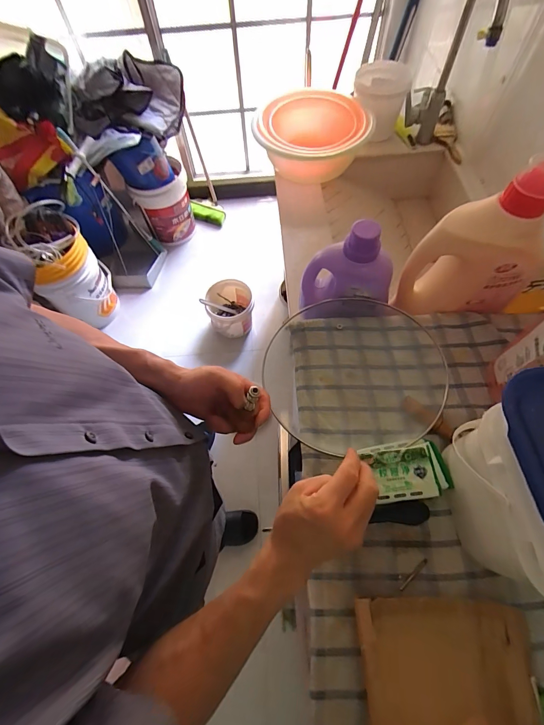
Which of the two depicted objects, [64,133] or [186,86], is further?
[186,86]

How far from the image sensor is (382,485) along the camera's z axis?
423 mm

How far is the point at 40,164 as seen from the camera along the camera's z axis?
1.305m

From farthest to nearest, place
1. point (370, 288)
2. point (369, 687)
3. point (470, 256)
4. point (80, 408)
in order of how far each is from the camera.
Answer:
point (370, 288), point (470, 256), point (369, 687), point (80, 408)

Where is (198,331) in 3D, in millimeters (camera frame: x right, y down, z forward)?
(-425, -181, 1938)

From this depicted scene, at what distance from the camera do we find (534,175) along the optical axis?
1.442ft

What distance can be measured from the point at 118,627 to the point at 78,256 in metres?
1.485

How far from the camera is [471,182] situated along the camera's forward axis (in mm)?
1088

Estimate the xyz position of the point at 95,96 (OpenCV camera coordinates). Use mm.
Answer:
(-735, -1107, 1396)

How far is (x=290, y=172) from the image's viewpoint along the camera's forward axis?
96.7 cm

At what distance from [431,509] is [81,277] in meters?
1.516

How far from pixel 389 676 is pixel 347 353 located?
425 mm

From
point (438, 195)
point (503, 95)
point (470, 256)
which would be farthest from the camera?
point (438, 195)

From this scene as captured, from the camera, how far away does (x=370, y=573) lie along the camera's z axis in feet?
1.438

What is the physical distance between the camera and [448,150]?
105.3 centimetres

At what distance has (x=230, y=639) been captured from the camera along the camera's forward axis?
33.0cm

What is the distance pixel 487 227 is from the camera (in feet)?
1.615

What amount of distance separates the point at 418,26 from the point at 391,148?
3.581 ft

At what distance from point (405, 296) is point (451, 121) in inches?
33.40

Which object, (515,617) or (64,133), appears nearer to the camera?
(515,617)

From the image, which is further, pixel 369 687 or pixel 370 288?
pixel 370 288

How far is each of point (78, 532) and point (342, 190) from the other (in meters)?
1.077

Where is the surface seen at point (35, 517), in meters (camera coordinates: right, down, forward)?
(-0.145, 0.095, 0.206)
